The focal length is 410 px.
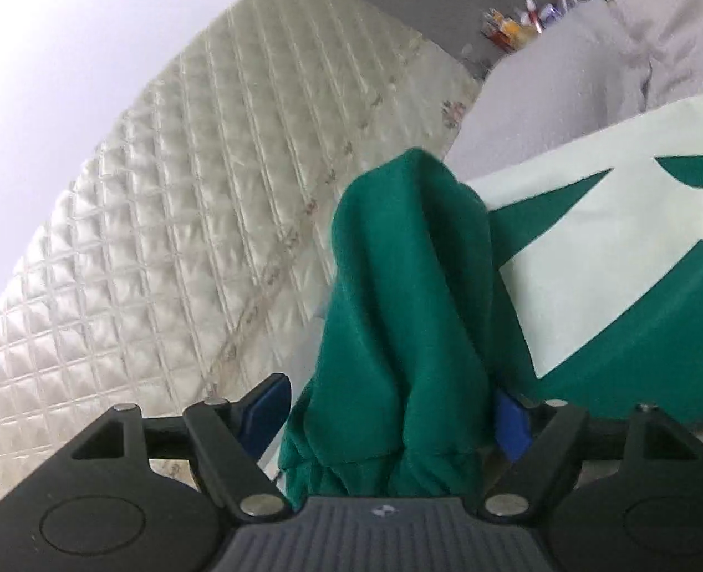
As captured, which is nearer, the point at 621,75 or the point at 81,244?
the point at 621,75

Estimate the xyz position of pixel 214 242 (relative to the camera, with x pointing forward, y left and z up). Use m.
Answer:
(0.536, 0.185, 0.058)

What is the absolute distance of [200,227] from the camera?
1.757 ft

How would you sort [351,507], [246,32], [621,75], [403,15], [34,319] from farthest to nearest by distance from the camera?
[403,15], [246,32], [34,319], [621,75], [351,507]

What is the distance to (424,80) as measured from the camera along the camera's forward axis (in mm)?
697

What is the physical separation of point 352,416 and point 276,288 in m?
0.43

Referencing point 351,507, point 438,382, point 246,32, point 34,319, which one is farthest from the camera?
point 246,32

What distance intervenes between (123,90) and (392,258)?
804 mm

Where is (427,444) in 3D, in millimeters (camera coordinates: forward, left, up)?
(113, -22, -46)

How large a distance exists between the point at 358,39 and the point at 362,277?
710 millimetres

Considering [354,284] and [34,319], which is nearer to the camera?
[354,284]

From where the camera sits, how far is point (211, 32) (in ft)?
1.96

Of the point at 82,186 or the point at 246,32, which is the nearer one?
the point at 82,186

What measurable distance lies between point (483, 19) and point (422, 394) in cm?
107.0

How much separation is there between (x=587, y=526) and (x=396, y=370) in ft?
0.26

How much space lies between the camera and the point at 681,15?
19.3cm

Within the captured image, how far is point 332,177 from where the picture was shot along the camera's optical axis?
1.950 feet

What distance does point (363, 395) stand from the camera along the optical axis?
0.13m

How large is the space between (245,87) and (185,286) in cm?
32.6

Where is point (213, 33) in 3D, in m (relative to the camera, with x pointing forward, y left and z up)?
(0.599, 0.251, 0.440)

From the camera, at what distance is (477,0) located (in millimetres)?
871

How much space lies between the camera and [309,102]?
0.61 meters

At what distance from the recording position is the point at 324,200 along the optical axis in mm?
584
